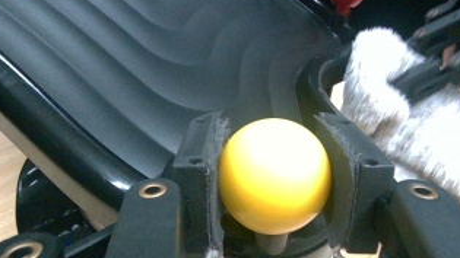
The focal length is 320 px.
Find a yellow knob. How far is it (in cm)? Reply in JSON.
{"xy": [275, 175], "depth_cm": 7.8}
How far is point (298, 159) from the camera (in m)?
0.082
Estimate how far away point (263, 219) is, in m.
0.080
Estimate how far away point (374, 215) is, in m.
0.072
